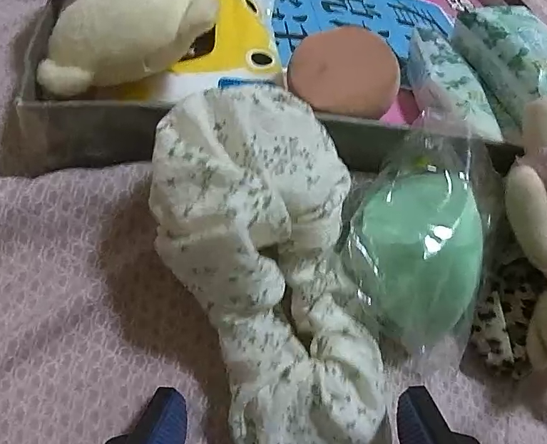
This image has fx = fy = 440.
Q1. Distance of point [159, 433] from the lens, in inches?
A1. 3.5 inches

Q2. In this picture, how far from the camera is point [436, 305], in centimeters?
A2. 12.6 centimeters

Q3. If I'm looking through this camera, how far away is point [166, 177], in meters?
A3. 0.099 meters

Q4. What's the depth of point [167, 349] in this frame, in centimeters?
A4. 12.3 centimeters

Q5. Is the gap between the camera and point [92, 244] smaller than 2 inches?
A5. No

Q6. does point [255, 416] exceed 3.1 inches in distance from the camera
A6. Yes

